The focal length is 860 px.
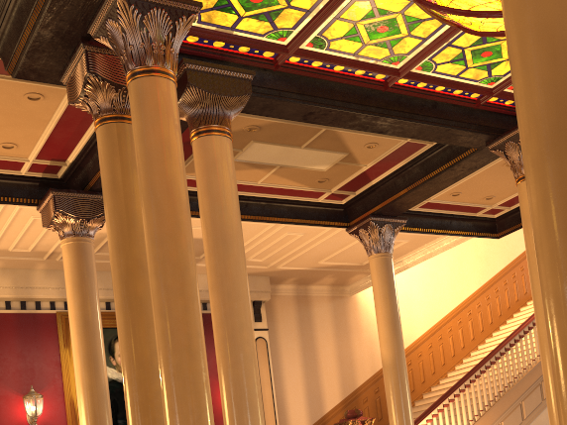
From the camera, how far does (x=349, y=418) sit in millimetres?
13014

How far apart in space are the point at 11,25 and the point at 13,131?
2.19 metres

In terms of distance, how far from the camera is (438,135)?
10.0 metres

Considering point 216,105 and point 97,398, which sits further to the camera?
point 97,398

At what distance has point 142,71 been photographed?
7.04m

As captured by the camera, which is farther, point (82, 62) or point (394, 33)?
point (394, 33)

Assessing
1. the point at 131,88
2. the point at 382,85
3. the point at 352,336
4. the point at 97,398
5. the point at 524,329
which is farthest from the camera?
the point at 352,336

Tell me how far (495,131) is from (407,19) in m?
2.44

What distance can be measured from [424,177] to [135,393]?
5.70m

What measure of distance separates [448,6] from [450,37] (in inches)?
39.0

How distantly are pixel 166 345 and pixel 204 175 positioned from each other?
2027 millimetres

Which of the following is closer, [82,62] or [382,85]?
[82,62]

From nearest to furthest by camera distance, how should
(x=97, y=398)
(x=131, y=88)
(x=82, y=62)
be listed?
1. (x=131, y=88)
2. (x=82, y=62)
3. (x=97, y=398)

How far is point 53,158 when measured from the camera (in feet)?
34.6

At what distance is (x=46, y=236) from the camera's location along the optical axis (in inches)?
528

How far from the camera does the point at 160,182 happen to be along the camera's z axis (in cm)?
677

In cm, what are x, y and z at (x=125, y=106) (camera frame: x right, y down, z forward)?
(-128, -81, 777)

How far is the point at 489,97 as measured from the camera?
9812 millimetres

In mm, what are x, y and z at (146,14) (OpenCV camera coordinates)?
(-986, -1382, 7065)

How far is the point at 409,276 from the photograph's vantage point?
19285 mm

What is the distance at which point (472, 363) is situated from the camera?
18559 millimetres

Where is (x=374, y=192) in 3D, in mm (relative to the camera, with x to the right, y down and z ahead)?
(1246, -281, 12387)

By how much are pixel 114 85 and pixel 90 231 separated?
339 centimetres
